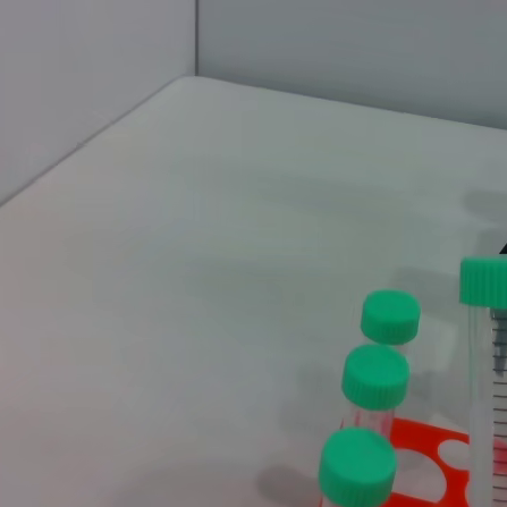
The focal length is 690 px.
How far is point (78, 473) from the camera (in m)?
0.32
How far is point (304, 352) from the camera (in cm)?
40.4
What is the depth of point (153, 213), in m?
0.51
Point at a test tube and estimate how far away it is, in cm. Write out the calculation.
Pixel: (357, 467)
Endpoints: (319, 477), (390, 492)
Apparent span = √((390 - 319)² + (492 - 477)²) = 73 px
True span ≈ 1.9 cm
Depth = focal length × true span / apparent span = 690 × 1.9 / 73 = 18.0 cm
